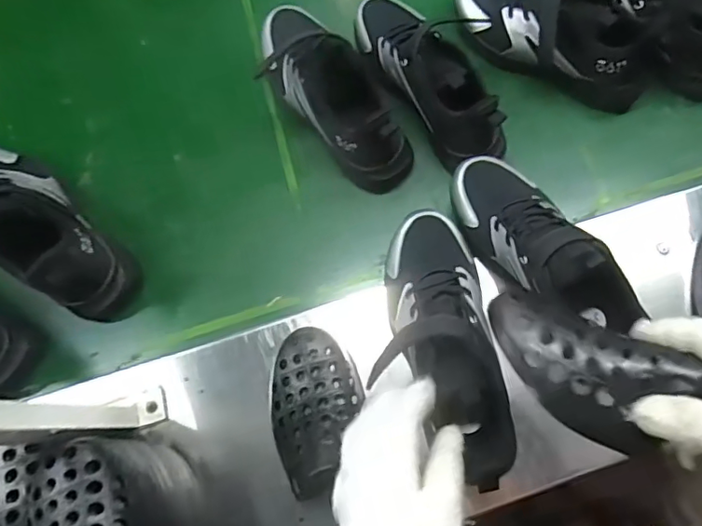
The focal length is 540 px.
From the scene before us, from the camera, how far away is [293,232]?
0.65 meters

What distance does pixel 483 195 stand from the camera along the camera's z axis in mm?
509

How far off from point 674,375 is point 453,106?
1.132ft

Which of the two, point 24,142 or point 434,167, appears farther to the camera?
point 24,142

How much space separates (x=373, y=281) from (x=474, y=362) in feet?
0.71

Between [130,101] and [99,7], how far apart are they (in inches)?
5.63

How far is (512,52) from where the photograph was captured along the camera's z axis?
613mm

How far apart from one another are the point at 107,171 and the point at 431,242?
1.304 feet

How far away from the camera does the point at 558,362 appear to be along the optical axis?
0.33 m

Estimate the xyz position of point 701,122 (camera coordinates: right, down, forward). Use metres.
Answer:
(0.457, -0.184, 0.626)

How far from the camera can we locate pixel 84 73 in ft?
2.40

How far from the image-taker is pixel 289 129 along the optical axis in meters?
0.67

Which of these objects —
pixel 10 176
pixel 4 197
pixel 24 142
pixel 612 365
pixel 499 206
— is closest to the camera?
pixel 612 365

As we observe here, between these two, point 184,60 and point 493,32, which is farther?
point 184,60

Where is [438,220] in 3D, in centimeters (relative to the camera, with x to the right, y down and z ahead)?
(9.0, -4.3, 52.6)

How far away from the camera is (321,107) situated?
575 millimetres

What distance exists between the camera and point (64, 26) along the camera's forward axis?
749 millimetres

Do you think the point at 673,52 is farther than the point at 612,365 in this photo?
Yes

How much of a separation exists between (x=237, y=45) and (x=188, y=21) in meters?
0.07

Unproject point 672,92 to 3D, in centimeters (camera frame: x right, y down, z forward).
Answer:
(39.8, -21.2, 59.9)

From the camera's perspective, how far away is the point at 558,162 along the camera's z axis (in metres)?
0.62

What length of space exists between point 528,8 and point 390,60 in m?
0.17

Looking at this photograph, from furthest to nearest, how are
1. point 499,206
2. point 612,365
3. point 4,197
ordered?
point 4,197 > point 499,206 > point 612,365
